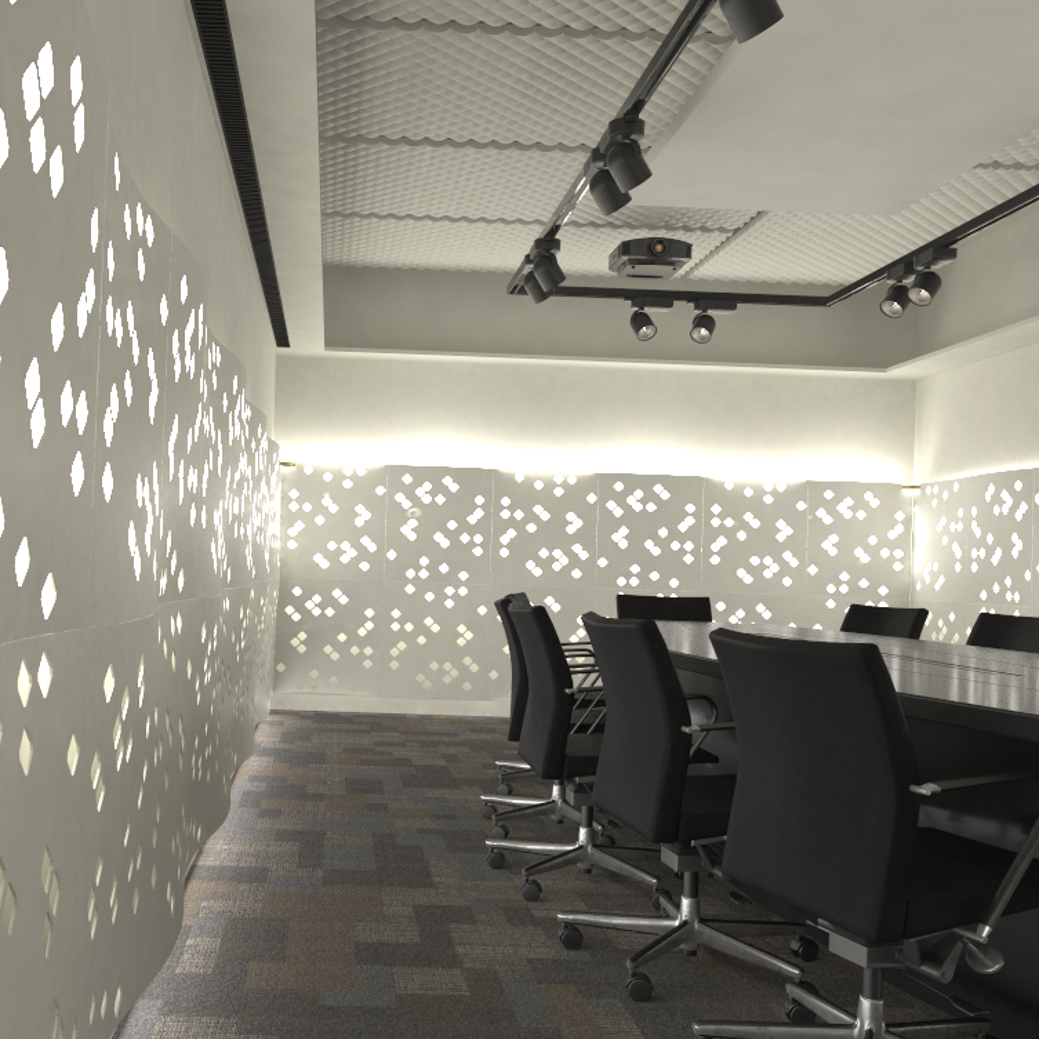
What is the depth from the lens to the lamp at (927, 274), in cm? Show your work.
Edges: (946, 246), (916, 305)
True span across the line of sight ~ 24.4 cm
Span in the image = sqrt((946 - 916)**2 + (305 - 246)**2) = 66 px
Focal length ~ 1220 px
Distance = focal length * true span / span in the image = 1220 * 24.4 / 66 = 451.0 cm
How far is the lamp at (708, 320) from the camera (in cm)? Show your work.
Edges: (693, 304), (737, 304)
True span across the line of sight ~ 19.5 cm
Span in the image = 737 - 693 = 44 px
Distance = focal length * true span / span in the image = 1220 * 19.5 / 44 = 540.7 cm
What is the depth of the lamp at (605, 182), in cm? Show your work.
Edges: (591, 150), (626, 205)
True span across the line of sight ~ 18.9 cm
Span in the image = sqrt((626 - 591)**2 + (205 - 150)**2) = 65 px
Distance = focal length * true span / span in the image = 1220 * 18.9 / 65 = 354.7 cm
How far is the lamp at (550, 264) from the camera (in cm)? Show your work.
Edges: (541, 237), (549, 295)
True span across the line of sight ~ 21.9 cm
Span in the image = sqrt((549 - 541)**2 + (295 - 237)**2) = 59 px
Distance = focal length * true span / span in the image = 1220 * 21.9 / 59 = 452.8 cm
